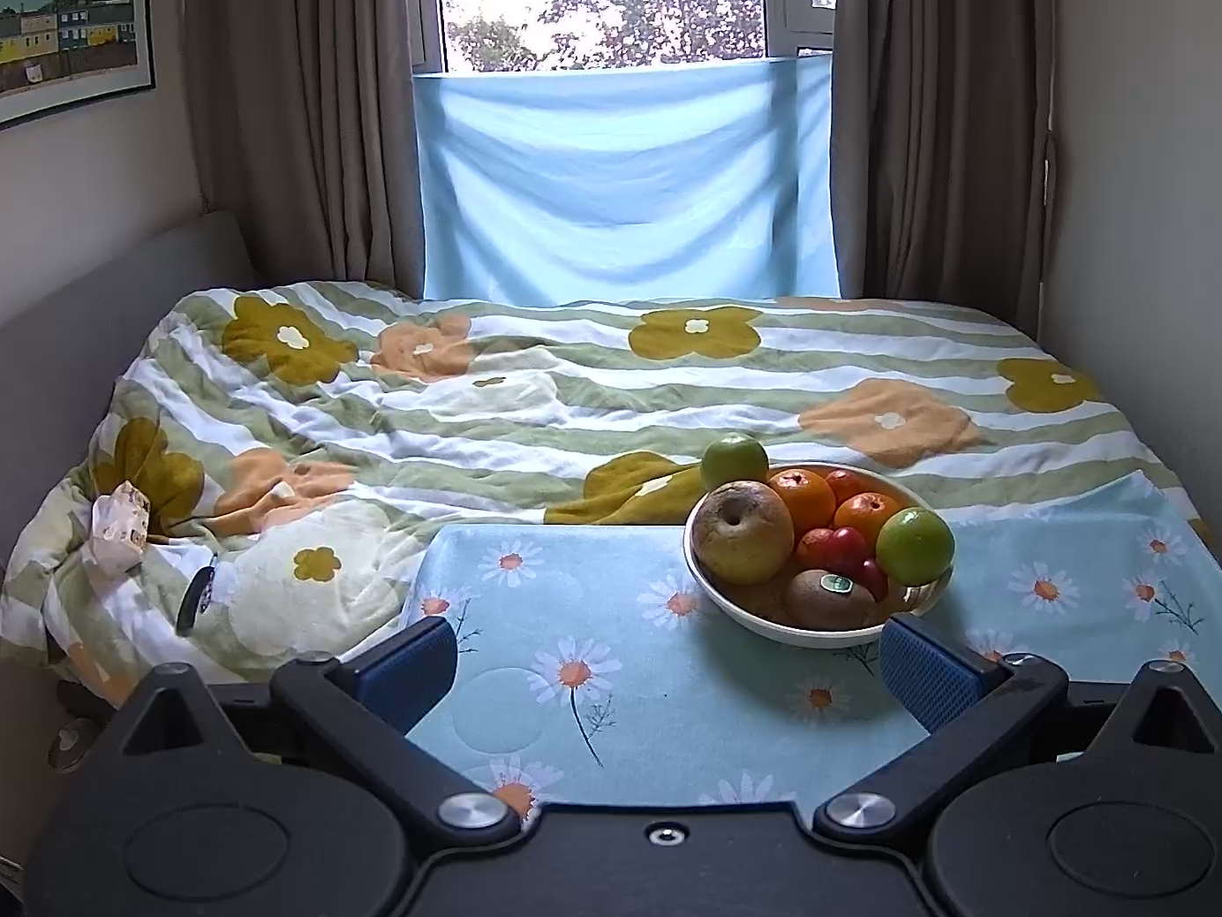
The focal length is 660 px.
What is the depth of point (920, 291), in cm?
160.1
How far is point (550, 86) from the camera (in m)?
1.478
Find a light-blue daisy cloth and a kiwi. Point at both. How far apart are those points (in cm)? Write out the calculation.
Light-blue daisy cloth: at (606, 683), depth ≈ 41.8 cm
Kiwi: at (821, 599), depth ≈ 41.6 cm
Difference in the image plane ≈ 15.1 cm
Depth difference = 41.8 − 41.6 = 0.2 cm
Total distance = √(difference in the image plane² + depth difference²) = √(15.1² + 0.2²) = 15.1 cm
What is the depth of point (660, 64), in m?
1.459
